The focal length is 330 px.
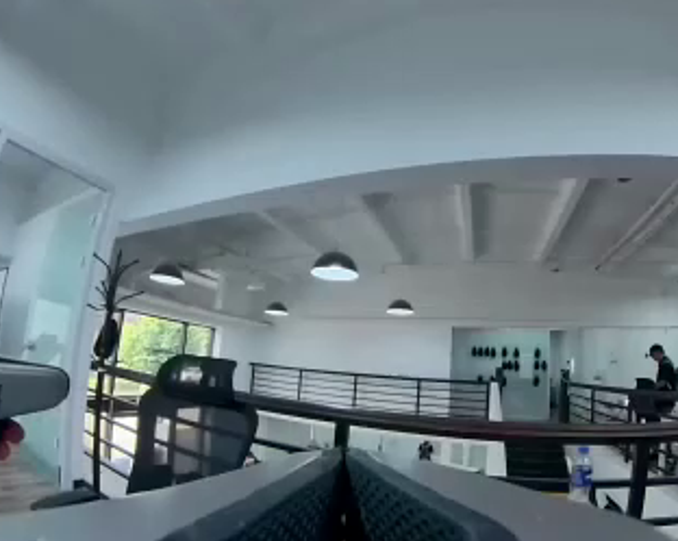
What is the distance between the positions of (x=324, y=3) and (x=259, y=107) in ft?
3.15

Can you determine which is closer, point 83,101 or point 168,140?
point 83,101

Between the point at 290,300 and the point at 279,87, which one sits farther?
the point at 290,300

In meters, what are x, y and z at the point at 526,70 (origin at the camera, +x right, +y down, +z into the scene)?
(1.061, -1.165, 1.561)

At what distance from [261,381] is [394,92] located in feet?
23.55

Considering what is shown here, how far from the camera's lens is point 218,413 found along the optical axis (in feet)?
3.67

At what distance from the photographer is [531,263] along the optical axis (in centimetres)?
594.6

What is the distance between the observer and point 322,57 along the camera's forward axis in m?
2.23

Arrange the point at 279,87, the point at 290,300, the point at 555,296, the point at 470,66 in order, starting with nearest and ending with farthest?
the point at 470,66 → the point at 279,87 → the point at 555,296 → the point at 290,300

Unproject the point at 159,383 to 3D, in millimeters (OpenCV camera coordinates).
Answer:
(-734, 451, 1194)

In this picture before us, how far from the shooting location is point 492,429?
1.16 meters

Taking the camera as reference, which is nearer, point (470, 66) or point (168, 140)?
point (470, 66)

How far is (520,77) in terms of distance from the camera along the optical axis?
5.132 feet

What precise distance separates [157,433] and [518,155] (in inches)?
79.10

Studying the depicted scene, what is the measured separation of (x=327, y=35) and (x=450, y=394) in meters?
6.20

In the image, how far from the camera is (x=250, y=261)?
21.765ft

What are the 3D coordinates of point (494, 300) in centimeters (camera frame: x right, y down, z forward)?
(307.9, 58.2, 604.5)

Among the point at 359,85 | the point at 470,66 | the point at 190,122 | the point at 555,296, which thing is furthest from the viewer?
the point at 555,296

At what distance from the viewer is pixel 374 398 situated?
669.5 centimetres

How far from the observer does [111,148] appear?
7.892ft

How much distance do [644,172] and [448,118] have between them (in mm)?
1070

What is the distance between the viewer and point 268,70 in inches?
96.04

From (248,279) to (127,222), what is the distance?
164.25 inches
